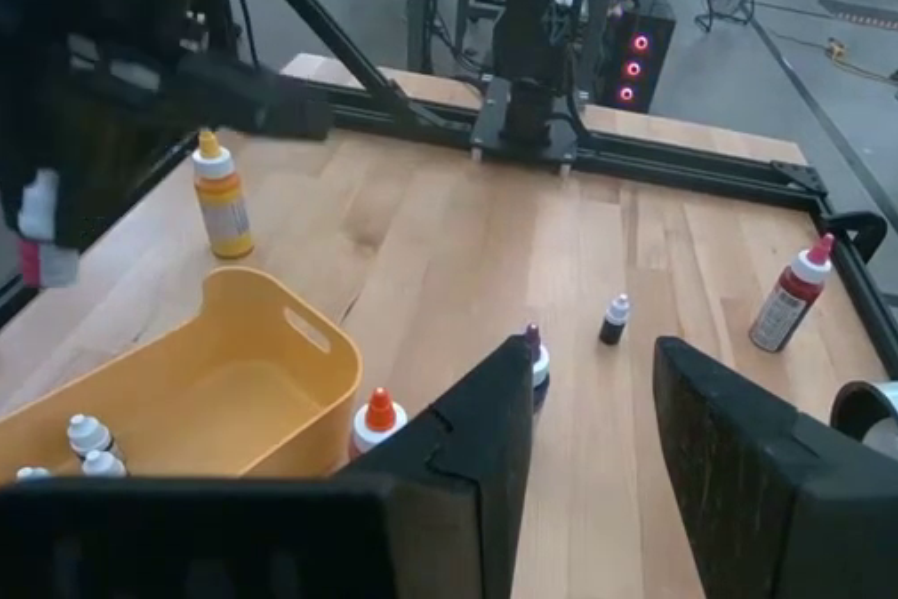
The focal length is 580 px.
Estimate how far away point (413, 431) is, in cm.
6.9
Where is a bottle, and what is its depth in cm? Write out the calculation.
Position in the image: (802, 279)
Edge pixels: (759, 345), (831, 237)
Span in pixels = √((831 - 759)² + (345 - 237)²) = 130 px
Real span ≈ 11.4 cm
Distance from the camera = focal length · real span / span in pixels = 580 · 11.4 / 130 = 50.9 cm
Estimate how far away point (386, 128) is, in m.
0.69
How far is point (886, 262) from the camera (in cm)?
223.1
